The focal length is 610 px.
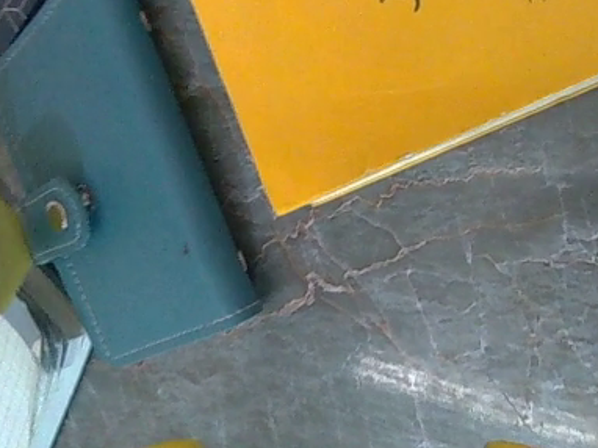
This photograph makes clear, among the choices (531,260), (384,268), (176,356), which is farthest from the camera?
(176,356)

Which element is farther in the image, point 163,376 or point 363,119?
point 163,376

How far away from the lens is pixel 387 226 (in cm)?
15.4

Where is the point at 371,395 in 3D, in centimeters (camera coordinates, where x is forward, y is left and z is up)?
(16.7, -2.0, -4.7)

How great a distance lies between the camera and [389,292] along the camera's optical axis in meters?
0.16

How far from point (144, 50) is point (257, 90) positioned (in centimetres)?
4.1

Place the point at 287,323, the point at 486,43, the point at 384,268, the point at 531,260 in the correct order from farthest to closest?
the point at 287,323 > the point at 384,268 > the point at 531,260 > the point at 486,43

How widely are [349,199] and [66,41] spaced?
92mm

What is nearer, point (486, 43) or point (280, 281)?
point (486, 43)

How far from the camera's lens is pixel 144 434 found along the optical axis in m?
0.22

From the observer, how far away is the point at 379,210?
0.15 m

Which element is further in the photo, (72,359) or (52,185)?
(72,359)

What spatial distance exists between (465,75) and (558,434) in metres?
0.09

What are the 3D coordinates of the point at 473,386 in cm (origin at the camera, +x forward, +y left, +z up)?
(15.0, -4.4, -4.1)

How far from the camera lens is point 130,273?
0.604 ft

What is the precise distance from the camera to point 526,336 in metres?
0.14

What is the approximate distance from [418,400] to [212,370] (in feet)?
0.23

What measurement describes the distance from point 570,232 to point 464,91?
0.133 feet

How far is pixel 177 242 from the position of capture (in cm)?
16.5

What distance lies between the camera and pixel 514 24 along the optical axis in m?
0.11

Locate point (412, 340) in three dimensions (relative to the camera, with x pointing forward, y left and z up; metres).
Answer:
(0.157, -0.030, -0.030)

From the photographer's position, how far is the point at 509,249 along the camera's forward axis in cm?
13.9

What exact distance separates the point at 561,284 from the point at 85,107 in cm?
13.5
